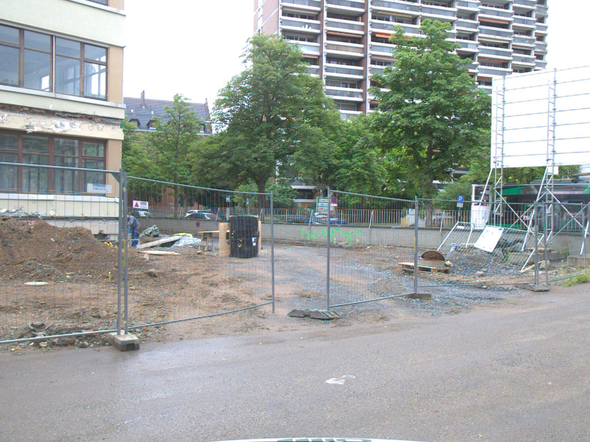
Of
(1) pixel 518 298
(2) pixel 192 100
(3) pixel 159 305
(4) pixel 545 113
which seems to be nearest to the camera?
(3) pixel 159 305

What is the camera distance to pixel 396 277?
1613 centimetres

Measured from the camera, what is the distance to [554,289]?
1389 centimetres

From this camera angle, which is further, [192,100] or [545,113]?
[192,100]

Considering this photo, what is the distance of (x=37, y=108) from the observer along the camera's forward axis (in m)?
25.3

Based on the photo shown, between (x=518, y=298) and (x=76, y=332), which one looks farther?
(x=518, y=298)

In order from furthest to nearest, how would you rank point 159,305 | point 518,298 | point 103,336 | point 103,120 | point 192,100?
point 192,100, point 103,120, point 518,298, point 159,305, point 103,336

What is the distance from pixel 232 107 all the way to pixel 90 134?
1236cm

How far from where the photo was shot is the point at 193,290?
12052 mm

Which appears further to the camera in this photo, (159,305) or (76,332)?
(159,305)

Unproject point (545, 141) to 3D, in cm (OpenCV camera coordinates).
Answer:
(954, -289, 2270)

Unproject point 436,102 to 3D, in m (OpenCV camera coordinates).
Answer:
(6.88, -5.51, 29.04)

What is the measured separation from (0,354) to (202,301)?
4542 mm

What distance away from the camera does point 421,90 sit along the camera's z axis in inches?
1302

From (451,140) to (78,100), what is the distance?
17.9 m

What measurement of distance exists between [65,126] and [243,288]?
16661 mm

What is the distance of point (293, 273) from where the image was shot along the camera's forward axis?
17.1m

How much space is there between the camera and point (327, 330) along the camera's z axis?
27.2 feet

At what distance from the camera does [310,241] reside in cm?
3177

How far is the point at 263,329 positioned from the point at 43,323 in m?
3.12

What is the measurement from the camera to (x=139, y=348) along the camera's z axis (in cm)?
691

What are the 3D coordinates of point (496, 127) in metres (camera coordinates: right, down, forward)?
(8.06, -3.57, 23.78)

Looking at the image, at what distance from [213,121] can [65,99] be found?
1617 cm
